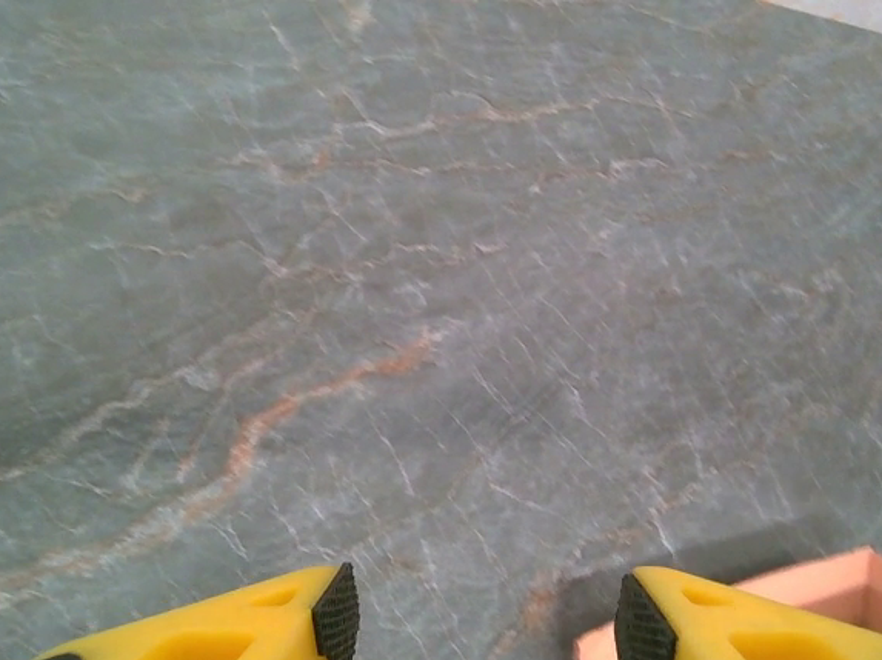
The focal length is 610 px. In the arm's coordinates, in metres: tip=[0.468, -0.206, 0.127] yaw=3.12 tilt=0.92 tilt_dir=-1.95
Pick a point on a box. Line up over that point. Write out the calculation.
Box: at (865, 591)
Spot straight below the gripper: (344, 606)
Gap right in the image: about 0.214 m
Gap up in the image: about 0.006 m
Image right, in the arm's axes = (cos(yaw), sin(yaw)) = (cos(3.12), sin(3.12)) = (-1.000, 0.022)
Image up, in the arm's axes = (-sin(yaw), cos(yaw)) = (-0.022, -1.000)
Move = gap right * image right + gap up * image up = 0.214 * (-1.000, 0.022) + 0.006 * (-0.022, -1.000) = (-0.214, -0.001) m
New position = tip + move = (0.468, -0.206) + (-0.214, -0.001) = (0.254, -0.207) m
Distance to move = sqrt((-0.214)^2 + (-0.001)^2) = 0.214 m
Lined up to begin with (within 0.02 m)? 0.214 >= 0.02, so no
